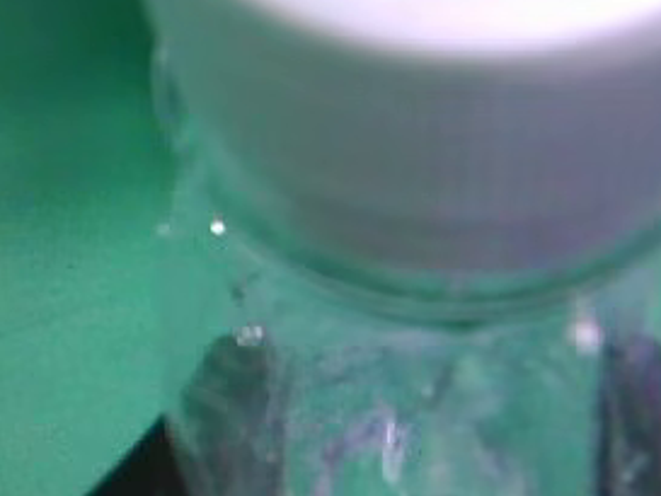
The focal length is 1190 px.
[request] How far from the camera would you say point (85, 349) is? Answer in a sentence.
[reply] The depth of point (85, 349) is 375 millimeters.
[request] depth from camera for point (88, 482)
Answer in a sentence.
[reply] From the look of it, point (88, 482) is 362 millimeters from the camera.
[request] In this photo, does point (156, 337) lie less than 300 millimeters from the point the shot was taken from?
[reply] No
[request] Which object, point (122, 3) or point (204, 458), has more distance to the camera? Answer in a sentence.
[reply] Between point (122, 3) and point (204, 458), the more distant from the lens is point (122, 3).
[request] Give me the depth of point (13, 405). Answer in a sentence.
[reply] Point (13, 405) sits 371 millimeters from the camera.
[request] Quick one: depth of point (98, 371)? Answer in a sentence.
[reply] Point (98, 371) sits 372 millimeters from the camera.
